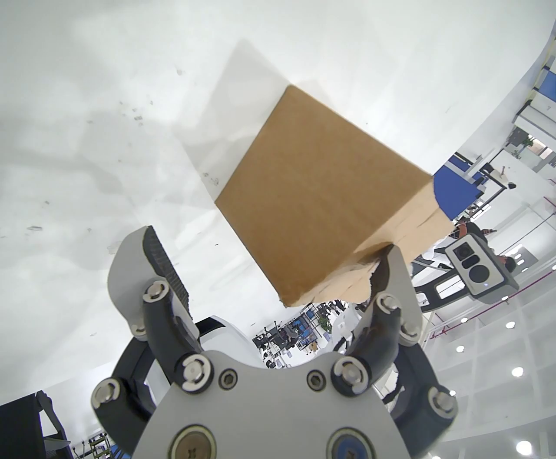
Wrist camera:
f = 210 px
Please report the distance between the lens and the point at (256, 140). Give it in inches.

4.6 inches

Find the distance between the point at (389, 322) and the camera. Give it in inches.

2.9 inches

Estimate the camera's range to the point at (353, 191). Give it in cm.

8.7 centimeters

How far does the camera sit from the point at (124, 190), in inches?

3.7 inches

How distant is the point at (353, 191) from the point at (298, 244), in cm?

3.4 centimeters

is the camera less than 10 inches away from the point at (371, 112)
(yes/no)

yes

